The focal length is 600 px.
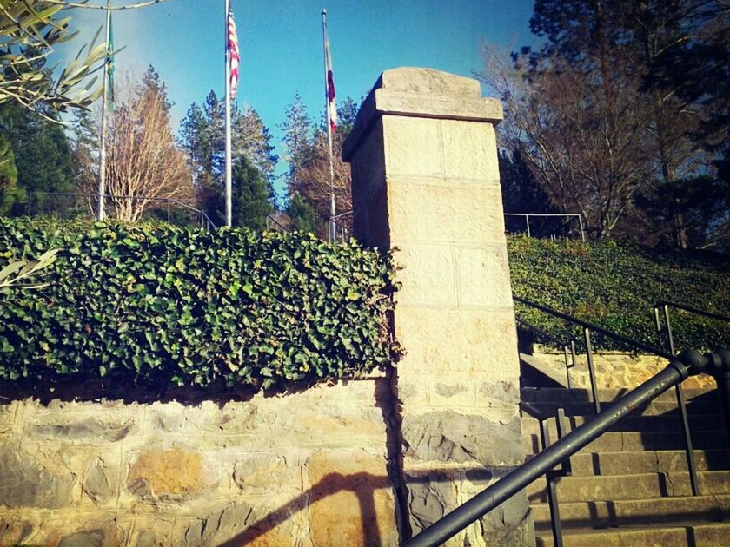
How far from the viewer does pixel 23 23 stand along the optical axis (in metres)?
3.22

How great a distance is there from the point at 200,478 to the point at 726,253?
12.9m

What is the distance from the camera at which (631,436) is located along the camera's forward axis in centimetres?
459

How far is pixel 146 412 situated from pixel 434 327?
175 centimetres

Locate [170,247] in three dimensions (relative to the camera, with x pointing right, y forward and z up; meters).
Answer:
(-1.15, 3.50, 0.15)

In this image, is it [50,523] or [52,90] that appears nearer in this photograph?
[50,523]

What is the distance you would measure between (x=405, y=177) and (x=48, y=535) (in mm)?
2856

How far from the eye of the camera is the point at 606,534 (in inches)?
132

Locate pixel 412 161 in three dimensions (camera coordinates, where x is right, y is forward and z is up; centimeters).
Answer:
(30, 380, 72)

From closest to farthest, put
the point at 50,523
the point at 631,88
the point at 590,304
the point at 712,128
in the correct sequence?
the point at 50,523 < the point at 712,128 < the point at 590,304 < the point at 631,88

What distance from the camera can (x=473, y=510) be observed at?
62.1 inches

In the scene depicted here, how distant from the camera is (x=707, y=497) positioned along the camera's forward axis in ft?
13.0

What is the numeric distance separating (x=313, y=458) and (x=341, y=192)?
67.2 ft

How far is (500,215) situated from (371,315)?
1.06 metres

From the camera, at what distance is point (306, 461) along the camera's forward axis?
3463 millimetres

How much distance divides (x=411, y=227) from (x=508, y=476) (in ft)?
7.27

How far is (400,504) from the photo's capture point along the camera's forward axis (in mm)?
3455

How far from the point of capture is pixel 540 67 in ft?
48.7

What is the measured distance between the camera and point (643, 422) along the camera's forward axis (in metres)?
5.13

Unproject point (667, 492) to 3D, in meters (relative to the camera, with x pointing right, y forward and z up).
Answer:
(2.00, 4.07, -1.45)

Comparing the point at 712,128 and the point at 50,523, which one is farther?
the point at 712,128

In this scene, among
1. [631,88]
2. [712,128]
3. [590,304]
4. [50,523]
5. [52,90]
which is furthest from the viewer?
[631,88]
